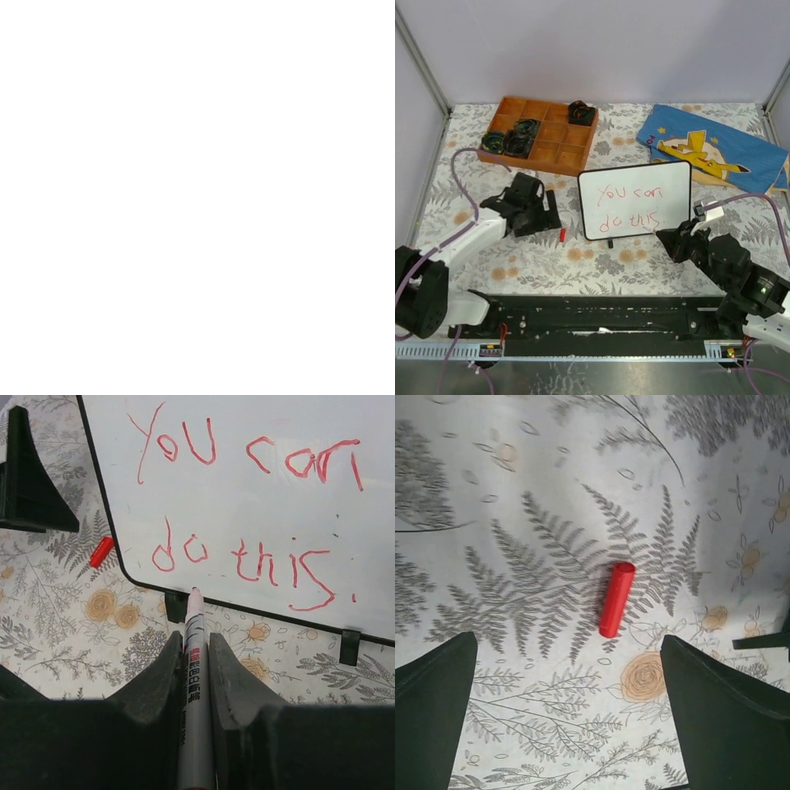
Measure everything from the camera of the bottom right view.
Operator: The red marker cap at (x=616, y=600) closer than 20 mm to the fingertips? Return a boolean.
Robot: False
